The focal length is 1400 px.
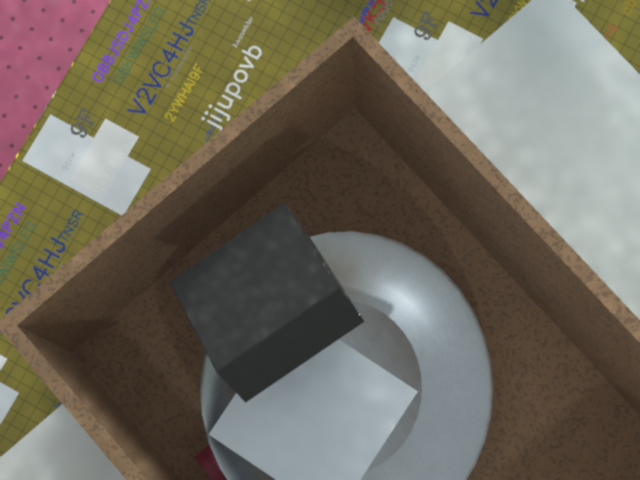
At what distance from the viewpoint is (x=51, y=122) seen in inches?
42.15

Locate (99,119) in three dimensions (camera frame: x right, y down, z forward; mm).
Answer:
(-169, -92, 1070)

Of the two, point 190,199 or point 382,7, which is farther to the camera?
point 382,7

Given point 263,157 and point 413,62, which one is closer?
point 263,157

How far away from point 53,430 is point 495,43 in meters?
0.443

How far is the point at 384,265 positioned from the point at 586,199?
0.173m

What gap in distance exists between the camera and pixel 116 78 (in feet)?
3.528

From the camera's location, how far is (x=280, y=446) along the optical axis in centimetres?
91.5

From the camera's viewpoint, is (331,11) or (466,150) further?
(331,11)

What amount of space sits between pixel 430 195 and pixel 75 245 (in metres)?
0.270

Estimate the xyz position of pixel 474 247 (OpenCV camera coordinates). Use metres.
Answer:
(0.115, 0.006, 1.039)

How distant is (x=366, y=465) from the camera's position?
0.913 m

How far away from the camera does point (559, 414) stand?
101.4 cm

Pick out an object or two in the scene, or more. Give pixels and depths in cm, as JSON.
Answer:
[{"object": "box", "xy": [264, 303], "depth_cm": 86.3}]

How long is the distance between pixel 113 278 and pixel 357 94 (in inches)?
8.82

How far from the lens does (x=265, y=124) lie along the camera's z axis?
0.914 metres

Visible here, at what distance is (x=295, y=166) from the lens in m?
1.054

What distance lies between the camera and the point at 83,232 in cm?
105.4
